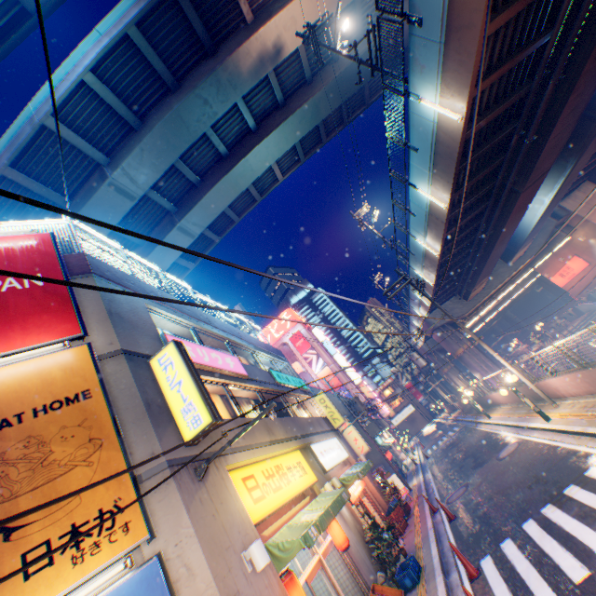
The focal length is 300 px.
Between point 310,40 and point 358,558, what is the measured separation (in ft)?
72.8

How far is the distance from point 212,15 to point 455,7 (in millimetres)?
14835

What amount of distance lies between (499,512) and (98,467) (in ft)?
38.5

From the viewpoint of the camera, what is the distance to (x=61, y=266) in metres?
8.38

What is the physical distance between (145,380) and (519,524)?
35.6ft

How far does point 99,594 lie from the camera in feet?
14.3

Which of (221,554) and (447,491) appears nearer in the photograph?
(221,554)

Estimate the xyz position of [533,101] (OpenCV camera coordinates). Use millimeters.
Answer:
(9124, -7606, 11562)

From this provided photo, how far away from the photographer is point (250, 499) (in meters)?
7.43

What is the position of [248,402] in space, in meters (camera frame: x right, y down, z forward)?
(-2.15, 4.52, 12.85)

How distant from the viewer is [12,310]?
7031mm

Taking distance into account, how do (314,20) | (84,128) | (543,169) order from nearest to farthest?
(543,169) → (84,128) → (314,20)

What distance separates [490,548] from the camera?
27.4 feet

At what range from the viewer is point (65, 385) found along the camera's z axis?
6.22m

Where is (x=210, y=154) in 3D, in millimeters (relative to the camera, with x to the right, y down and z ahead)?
(-6378, -10539, 21828)

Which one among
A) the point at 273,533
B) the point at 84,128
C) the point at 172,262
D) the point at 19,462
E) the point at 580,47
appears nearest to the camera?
the point at 19,462

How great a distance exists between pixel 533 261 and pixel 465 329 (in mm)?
21409

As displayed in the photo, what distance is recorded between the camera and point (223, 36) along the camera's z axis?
17.4 m

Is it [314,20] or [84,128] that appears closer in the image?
[84,128]

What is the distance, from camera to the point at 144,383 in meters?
7.15

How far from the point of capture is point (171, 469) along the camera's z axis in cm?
591

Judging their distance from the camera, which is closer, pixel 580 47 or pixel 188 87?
pixel 580 47

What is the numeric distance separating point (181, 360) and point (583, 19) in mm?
14819
